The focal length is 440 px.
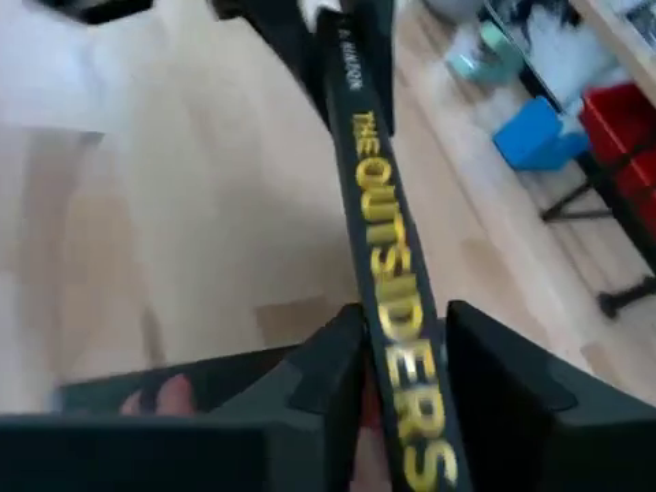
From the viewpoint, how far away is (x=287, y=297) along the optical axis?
0.23 m

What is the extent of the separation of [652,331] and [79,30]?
560mm

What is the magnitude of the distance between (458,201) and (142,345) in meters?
0.28

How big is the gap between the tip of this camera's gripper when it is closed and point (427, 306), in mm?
21

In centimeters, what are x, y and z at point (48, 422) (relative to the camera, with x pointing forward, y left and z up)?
(3.6, 2.1, -1.3)

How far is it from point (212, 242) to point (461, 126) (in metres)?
0.32

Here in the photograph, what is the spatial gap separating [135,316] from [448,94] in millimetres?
404

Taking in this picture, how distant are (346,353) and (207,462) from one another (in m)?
0.04

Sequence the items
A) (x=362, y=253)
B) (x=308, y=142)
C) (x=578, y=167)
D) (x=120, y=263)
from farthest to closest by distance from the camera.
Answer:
(x=578, y=167), (x=308, y=142), (x=120, y=263), (x=362, y=253)

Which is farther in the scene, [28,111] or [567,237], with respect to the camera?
[567,237]

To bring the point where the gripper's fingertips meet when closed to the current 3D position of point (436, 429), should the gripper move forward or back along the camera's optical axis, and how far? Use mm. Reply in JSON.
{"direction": "back", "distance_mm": 33}

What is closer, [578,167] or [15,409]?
[15,409]

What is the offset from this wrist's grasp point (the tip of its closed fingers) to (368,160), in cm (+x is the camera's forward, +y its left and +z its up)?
(0.6, 1.1, 4.1)

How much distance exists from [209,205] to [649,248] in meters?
0.58

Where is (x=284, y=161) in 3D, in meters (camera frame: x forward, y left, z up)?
(0.288, 0.027, 0.054)

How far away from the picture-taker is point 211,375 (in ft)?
0.63

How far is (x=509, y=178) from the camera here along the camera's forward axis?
452 millimetres

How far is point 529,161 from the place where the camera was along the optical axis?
0.47 metres

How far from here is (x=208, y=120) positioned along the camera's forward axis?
0.27 metres

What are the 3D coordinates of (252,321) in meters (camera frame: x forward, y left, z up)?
(0.217, 0.036, -0.036)

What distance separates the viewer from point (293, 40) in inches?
6.27

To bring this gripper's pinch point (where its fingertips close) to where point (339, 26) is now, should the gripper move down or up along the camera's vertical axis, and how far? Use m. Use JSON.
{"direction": "up", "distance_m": 0.098}

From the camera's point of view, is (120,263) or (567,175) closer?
(120,263)

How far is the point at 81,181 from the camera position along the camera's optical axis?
8.35 inches

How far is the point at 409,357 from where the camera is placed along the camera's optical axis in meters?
0.08

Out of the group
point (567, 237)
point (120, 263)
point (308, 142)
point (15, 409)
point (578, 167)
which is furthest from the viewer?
point (578, 167)

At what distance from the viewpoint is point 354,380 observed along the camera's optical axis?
74 mm
